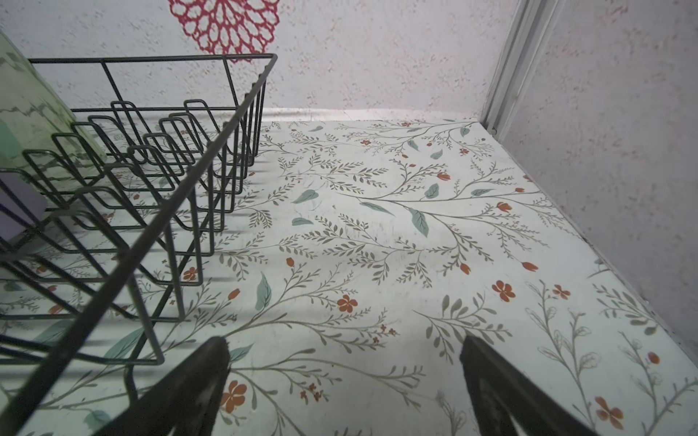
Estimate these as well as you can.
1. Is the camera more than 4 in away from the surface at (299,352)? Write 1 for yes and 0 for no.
1
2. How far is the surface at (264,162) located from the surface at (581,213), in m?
About 0.42 m, straight-line.
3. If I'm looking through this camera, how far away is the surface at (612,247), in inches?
The surface at (612,247) sits about 11 in away.
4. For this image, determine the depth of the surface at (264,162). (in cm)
I'd say 34 cm.
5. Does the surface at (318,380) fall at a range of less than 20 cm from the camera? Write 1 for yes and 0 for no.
1
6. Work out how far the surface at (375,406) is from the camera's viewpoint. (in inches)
I'd estimate 6 in.
